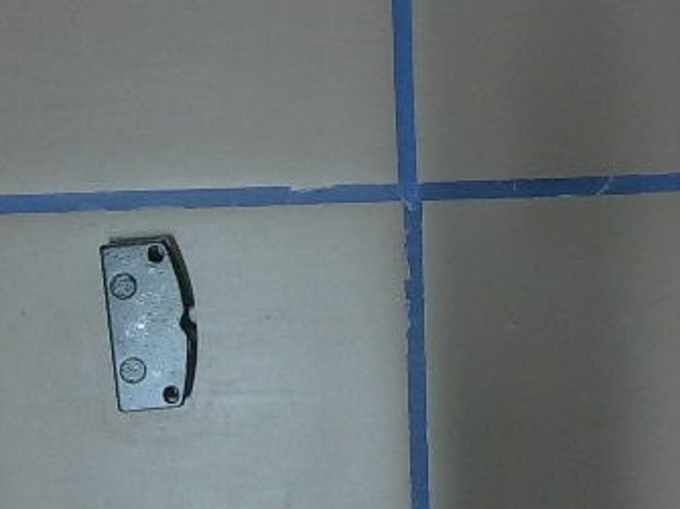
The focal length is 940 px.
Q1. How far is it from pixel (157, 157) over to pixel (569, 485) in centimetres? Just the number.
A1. 28.3

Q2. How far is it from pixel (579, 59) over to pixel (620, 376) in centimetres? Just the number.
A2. 17.0

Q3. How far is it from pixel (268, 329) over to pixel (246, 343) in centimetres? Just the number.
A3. 1.4

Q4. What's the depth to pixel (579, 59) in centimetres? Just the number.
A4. 48.5

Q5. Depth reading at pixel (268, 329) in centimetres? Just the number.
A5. 50.9

